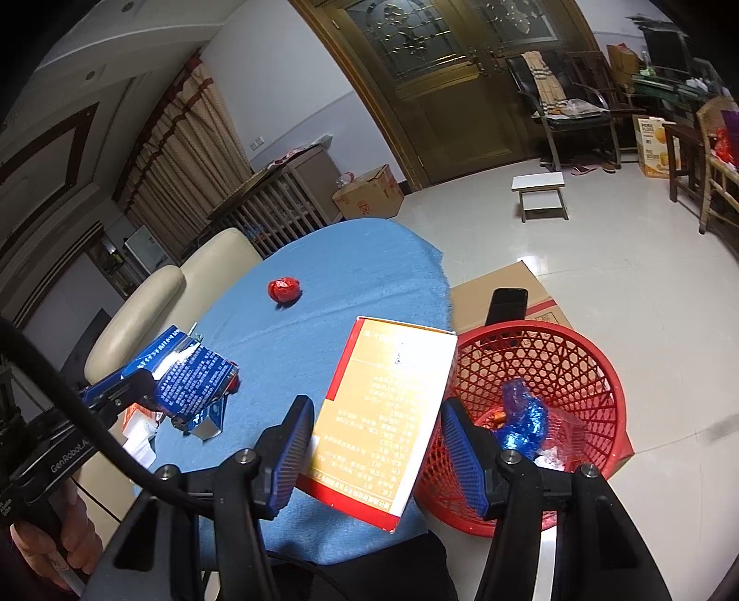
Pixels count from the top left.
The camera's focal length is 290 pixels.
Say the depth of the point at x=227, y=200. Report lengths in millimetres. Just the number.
2011

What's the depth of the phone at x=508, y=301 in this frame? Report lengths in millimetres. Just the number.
487

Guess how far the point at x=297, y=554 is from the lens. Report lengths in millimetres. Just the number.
208

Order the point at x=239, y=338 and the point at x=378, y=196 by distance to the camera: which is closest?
point at x=239, y=338

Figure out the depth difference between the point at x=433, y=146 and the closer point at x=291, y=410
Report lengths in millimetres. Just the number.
1992

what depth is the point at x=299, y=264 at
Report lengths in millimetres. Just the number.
664

